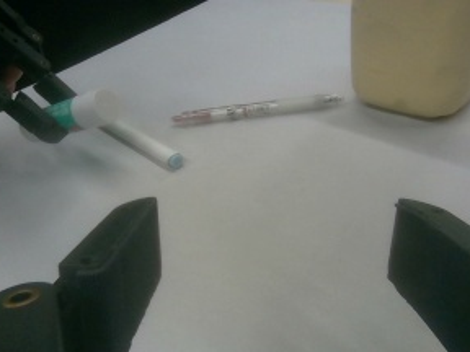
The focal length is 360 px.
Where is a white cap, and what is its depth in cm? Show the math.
Pixel: (95, 106)
Endpoints: (72, 114), (121, 102)
Apparent size = √((121 - 72)² + (114 - 102)²) = 50 px
Physical size ≈ 3.7 cm
Depth = focal length × physical size / apparent size = 360 × 3.7 / 50 = 26.6 cm
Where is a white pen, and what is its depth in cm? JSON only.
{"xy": [234, 111], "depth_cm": 30.4}
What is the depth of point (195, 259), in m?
0.207
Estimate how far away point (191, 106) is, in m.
0.343
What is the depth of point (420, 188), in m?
0.212
